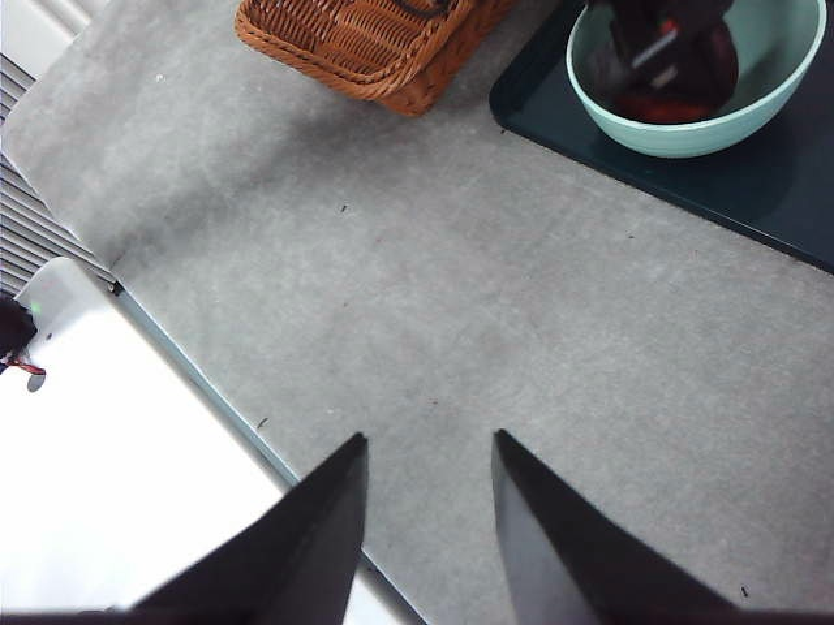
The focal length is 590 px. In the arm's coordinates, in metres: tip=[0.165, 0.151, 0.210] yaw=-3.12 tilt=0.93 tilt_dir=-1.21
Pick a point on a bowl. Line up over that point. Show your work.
Bowl: pixel (769, 112)
Where the gripper would land: (587, 549)
Offset right in the picture ~ 0.114 m
Offset up in the picture ~ 0.182 m
Picture right, in the arm's axes = (cos(yaw), sin(yaw)) = (cos(-3.12), sin(-3.12)) = (-1.000, -0.022)
Picture up, in the arm's axes = (-sin(yaw), cos(yaw)) = (0.022, -1.000)
Move = offset right * picture right + offset up * picture up = 0.114 * (-1.000, -0.022) + 0.182 * (0.022, -1.000) = (-0.110, -0.185) m
Goal = tip + move = (0.165, 0.151) + (-0.110, -0.185) = (0.055, -0.034) m
Distance to move = sqrt((-0.110)**2 + (-0.185)**2) = 0.215 m
Lined up already (within 0.02 m)? 0.215 >= 0.02, so no
